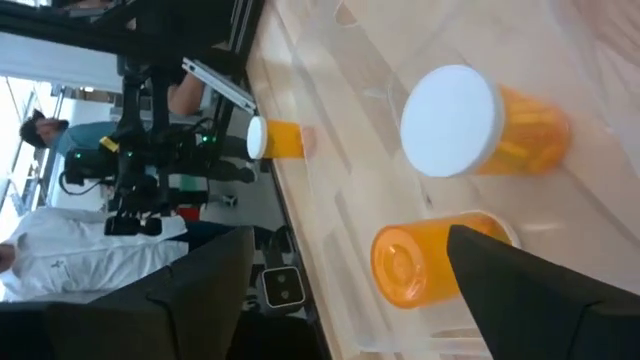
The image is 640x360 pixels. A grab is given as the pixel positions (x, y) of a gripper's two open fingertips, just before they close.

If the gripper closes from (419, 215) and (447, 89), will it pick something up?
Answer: No

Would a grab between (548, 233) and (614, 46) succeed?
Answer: No

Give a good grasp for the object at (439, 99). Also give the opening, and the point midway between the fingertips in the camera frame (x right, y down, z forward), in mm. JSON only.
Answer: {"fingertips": [[467, 201], [510, 51]], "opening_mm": 65, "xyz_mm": [72, -23, 140]}

